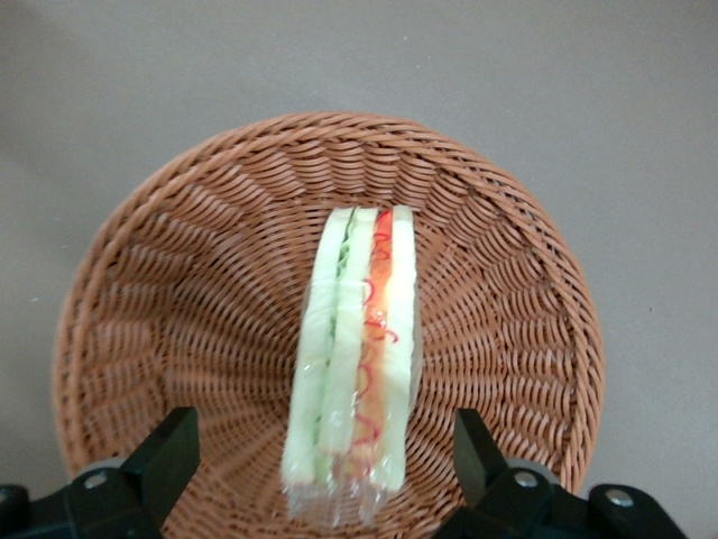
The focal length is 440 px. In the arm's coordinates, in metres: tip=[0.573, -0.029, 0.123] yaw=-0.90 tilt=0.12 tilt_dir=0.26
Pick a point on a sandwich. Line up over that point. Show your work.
Sandwich: at (356, 359)
Spot straight below the gripper: (329, 414)
Gap right in the picture ≈ 0.011 m
Gap up in the picture ≈ 0.017 m
Picture right, in the arm's axes = (cos(yaw), sin(yaw)) = (cos(-0.90), sin(-0.90)) = (0.622, -0.783)
Picture up, in the arm's axes = (-sin(yaw), cos(yaw)) = (0.783, 0.622)
Move = gap right × picture right + gap up × picture up = 0.011 × (0.622, -0.783) + 0.017 × (0.783, 0.622) = (0.020, 0.002) m
New position = tip + move = (0.573, -0.029) + (0.020, 0.002) = (0.593, -0.027) m
Distance to move = √(0.020² + 0.002²) = 0.02010 m
Lined up already (within 0.02 m)? 0.02010 ≥ 0.02, so no
